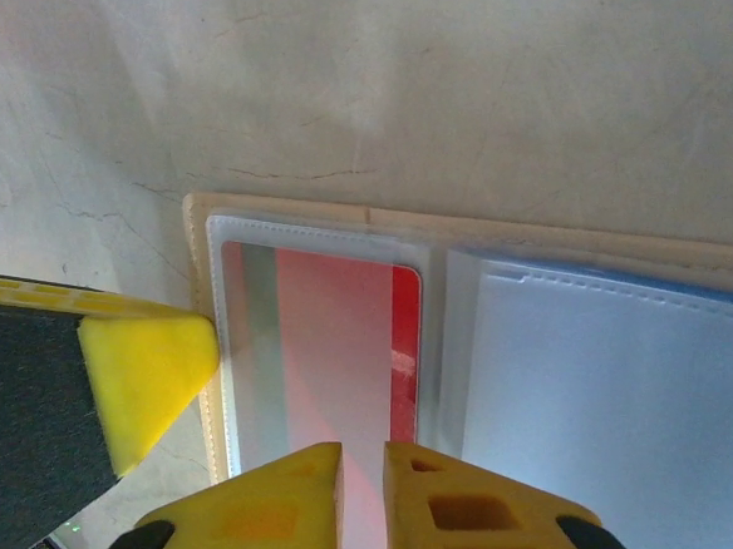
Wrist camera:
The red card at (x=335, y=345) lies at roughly 12 cm from the camera.
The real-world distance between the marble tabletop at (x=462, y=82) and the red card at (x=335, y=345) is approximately 6 cm.
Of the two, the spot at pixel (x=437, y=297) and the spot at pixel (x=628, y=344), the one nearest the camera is the spot at pixel (x=628, y=344).
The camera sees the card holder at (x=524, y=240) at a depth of 9 cm.
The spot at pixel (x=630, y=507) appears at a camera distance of 8 cm.
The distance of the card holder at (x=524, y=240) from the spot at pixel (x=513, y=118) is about 2 cm.
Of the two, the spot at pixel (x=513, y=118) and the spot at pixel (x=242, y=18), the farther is the spot at pixel (x=242, y=18).
